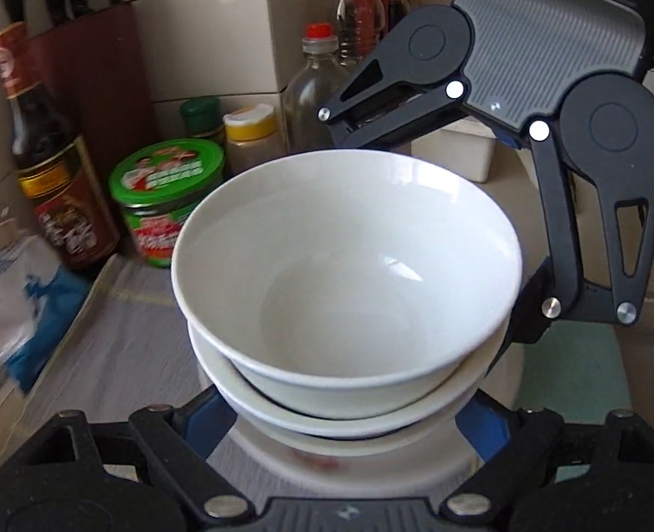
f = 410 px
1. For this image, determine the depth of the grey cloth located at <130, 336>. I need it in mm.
289 millimetres
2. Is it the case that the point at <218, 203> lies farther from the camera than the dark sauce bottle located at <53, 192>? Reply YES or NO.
NO
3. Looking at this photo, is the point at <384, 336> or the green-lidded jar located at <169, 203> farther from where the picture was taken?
The green-lidded jar located at <169, 203>
